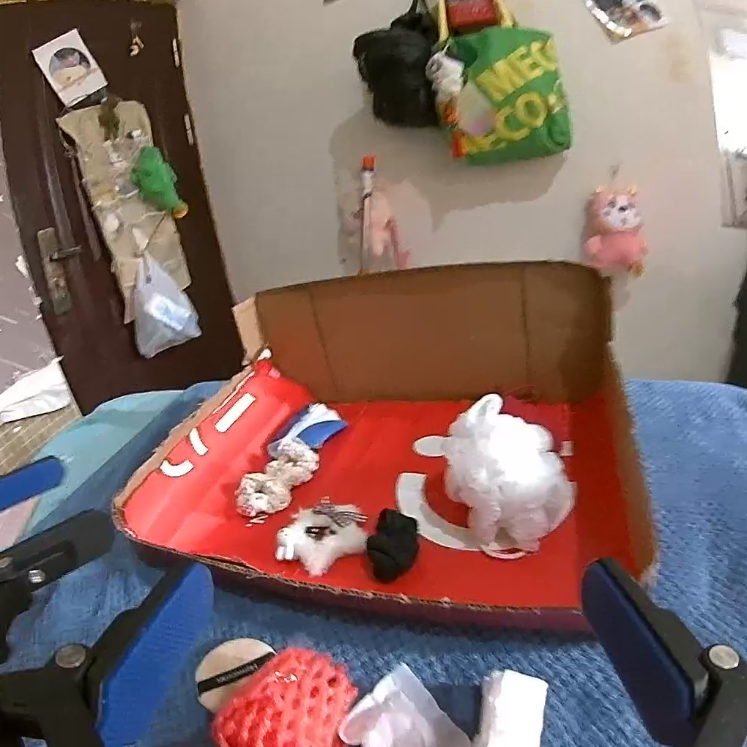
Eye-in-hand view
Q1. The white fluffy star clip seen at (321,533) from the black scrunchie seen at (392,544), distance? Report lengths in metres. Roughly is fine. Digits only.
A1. 0.06

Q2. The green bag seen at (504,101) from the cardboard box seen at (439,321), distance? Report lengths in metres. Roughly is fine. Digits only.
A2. 0.87

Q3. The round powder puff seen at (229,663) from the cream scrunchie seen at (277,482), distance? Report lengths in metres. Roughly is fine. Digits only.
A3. 0.16

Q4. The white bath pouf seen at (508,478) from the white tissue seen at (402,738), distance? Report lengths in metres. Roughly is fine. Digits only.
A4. 0.15

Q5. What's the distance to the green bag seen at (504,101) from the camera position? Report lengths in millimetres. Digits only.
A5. 862

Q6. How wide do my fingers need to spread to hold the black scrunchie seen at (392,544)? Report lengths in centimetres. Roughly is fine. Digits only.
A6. 3

